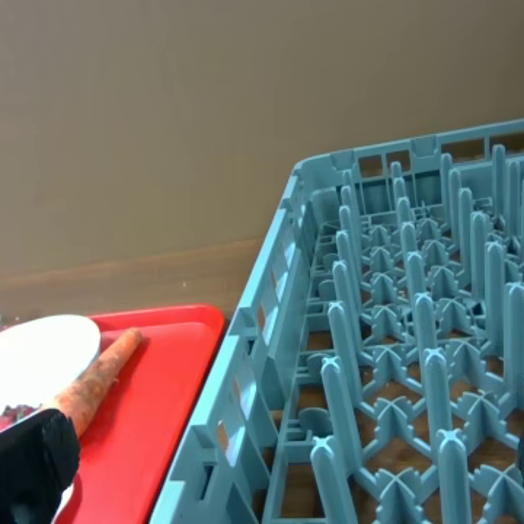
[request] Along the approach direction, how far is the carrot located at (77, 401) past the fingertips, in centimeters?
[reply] 21.4
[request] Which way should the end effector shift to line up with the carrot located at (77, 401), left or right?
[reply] left
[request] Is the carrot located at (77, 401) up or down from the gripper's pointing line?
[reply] down
